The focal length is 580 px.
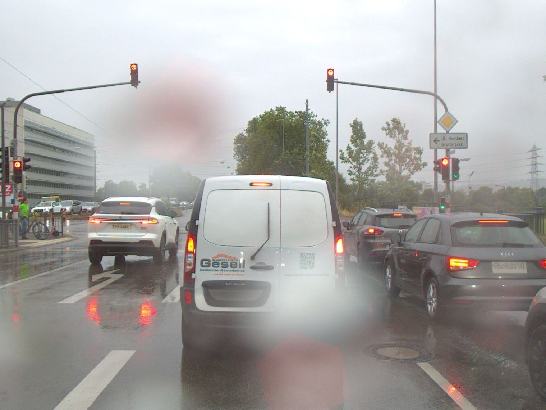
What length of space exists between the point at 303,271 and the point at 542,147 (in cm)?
1923

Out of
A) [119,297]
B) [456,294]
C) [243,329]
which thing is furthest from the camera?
[119,297]

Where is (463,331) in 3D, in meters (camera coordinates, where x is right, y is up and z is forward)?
(2.39, -1.51, 7.27)

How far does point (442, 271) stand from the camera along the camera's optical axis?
748 cm

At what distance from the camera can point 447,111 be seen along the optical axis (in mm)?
23172

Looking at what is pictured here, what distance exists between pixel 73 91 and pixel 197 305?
759 inches

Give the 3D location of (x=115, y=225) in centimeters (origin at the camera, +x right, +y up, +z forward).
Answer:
(-381, -47, 1410)

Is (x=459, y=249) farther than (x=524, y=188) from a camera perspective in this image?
No

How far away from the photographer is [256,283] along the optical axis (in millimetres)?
5727

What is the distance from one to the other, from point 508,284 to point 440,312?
89 centimetres

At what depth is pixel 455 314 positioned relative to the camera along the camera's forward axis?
7.36 meters

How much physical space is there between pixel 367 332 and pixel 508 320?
2.41 meters

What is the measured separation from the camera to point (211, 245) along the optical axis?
5771 millimetres

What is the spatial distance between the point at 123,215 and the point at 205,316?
29.5 ft

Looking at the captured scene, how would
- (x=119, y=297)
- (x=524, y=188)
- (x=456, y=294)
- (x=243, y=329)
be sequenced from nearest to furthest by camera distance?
(x=243, y=329)
(x=456, y=294)
(x=119, y=297)
(x=524, y=188)

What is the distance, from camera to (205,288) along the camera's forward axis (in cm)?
575

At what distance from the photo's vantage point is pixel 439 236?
7377 mm

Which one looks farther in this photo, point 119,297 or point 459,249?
point 119,297

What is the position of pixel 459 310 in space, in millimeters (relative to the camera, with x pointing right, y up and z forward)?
(2384, -1281, 7393)

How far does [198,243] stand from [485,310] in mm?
3710

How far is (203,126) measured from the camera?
227 inches

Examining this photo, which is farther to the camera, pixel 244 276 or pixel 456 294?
pixel 456 294

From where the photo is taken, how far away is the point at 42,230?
2360 cm
